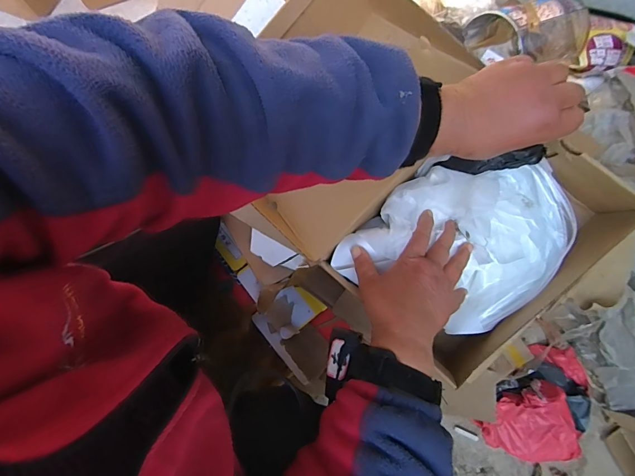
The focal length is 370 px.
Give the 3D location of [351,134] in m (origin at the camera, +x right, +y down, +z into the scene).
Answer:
(0.025, -0.074, 0.265)

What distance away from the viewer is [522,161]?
15.53 inches

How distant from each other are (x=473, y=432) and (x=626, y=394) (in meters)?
0.246

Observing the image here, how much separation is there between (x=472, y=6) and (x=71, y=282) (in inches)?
36.56

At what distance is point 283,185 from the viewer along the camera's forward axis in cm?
30.7

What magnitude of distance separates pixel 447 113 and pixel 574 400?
0.577m

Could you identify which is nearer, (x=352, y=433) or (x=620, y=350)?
(x=352, y=433)

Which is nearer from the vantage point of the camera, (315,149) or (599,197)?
(315,149)

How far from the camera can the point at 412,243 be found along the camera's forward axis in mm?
408

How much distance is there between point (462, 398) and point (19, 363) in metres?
0.615

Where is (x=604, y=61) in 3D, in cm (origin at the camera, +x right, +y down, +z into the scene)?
(54.7, -33.8, 70.9)

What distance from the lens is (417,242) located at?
16.04 inches

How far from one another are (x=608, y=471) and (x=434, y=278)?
552mm

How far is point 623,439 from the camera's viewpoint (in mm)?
622

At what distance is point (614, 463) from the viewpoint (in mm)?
618

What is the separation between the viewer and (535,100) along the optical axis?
306 mm

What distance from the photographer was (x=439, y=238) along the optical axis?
0.425m

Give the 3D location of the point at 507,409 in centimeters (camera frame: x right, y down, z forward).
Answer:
(31.5, 28.5, 61.5)

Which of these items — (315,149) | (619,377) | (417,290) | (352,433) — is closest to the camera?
(315,149)

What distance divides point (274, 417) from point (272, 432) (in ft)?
0.056

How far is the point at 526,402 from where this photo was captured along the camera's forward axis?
58.4 centimetres

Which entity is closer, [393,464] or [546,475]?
[393,464]

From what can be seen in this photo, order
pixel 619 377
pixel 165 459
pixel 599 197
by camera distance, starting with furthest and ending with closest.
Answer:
pixel 619 377 > pixel 599 197 > pixel 165 459
